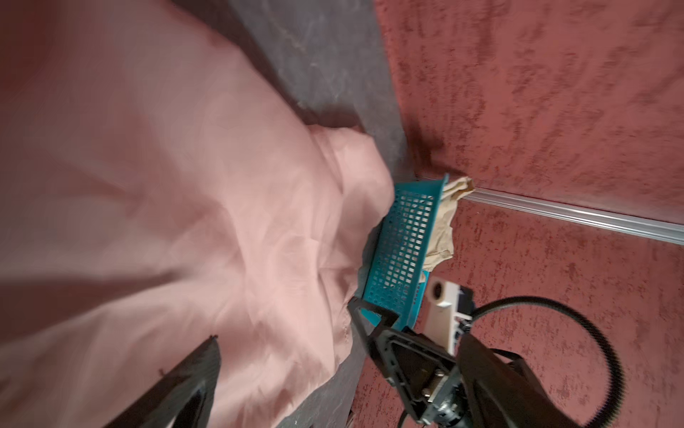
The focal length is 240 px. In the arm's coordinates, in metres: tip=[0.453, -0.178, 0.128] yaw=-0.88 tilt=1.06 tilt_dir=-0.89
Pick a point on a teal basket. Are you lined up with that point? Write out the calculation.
Teal basket: at (395, 289)
Where the gripper would land if it went straight down: (169, 259)
Offset right in the picture ≈ 0.319 m
Offset up in the picture ≈ -0.255 m
Picture right, in the arm's axes = (cos(yaw), sin(yaw)) = (cos(-0.88), sin(-0.88)) = (0.637, -0.771)
Picture up, in the arm's axes = (-sin(yaw), cos(yaw)) = (0.771, 0.637)
Move = offset right × picture right + offset up × picture up = 0.319 × (0.637, -0.771) + (-0.255) × (0.771, 0.637) = (0.007, -0.408) m
Target = tip + move = (0.453, -0.178) + (0.007, -0.408) = (0.460, -0.586) m
Distance to move = √(0.007² + (-0.408)²) = 0.408 m
Lined up (within 0.02 m)? 0.408 ≥ 0.02, so no
